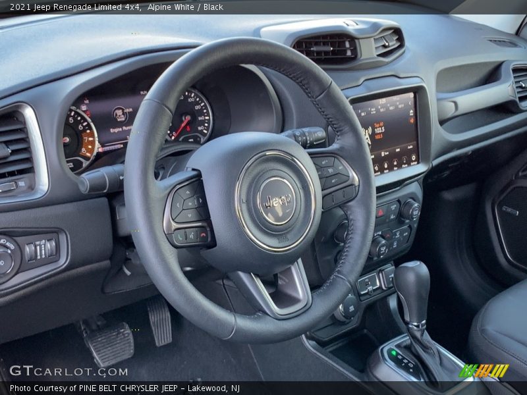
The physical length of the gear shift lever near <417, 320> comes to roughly 0.2 metres.
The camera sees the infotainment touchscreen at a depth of 1.6 metres.
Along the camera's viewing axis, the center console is 1.6 metres out.
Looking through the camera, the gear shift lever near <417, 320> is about 1.4 metres away.
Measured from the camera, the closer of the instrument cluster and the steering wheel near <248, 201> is the steering wheel.
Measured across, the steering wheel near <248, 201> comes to 0.4 metres.
